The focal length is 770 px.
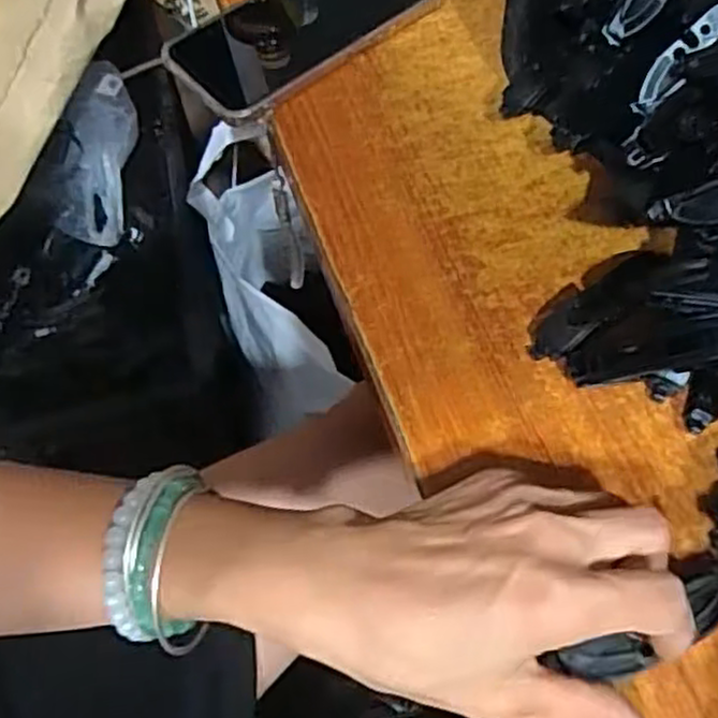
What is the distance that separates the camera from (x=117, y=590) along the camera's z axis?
0.291 meters

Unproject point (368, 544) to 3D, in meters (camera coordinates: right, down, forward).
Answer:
(0.004, 0.061, 0.272)

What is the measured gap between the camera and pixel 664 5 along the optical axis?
34.6cm

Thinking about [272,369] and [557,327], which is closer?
[557,327]

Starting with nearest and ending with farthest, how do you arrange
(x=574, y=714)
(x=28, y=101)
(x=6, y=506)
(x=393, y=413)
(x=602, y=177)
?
(x=574, y=714)
(x=6, y=506)
(x=393, y=413)
(x=602, y=177)
(x=28, y=101)

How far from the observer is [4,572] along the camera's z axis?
0.985 ft

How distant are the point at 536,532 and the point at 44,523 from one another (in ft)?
0.601

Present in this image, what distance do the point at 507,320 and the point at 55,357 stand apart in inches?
21.39

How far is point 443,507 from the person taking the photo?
0.918ft

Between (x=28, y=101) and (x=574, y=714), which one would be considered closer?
(x=574, y=714)

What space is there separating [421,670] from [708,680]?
0.378 ft

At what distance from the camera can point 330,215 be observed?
0.393 meters

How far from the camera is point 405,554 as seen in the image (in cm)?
26.6

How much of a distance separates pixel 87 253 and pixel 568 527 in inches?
25.94

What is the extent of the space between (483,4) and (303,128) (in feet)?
0.489

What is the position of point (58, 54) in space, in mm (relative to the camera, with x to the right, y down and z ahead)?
(-256, -263, 636)

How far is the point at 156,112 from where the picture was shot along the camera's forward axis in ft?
2.828

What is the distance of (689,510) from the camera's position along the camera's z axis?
31.9 cm

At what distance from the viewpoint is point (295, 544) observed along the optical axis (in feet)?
0.915

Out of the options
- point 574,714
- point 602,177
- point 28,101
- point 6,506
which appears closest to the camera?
point 574,714

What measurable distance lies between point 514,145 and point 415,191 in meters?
0.064

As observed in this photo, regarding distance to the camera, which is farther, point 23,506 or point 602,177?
point 602,177

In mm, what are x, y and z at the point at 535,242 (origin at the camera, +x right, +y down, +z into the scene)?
(90, -61, 381)
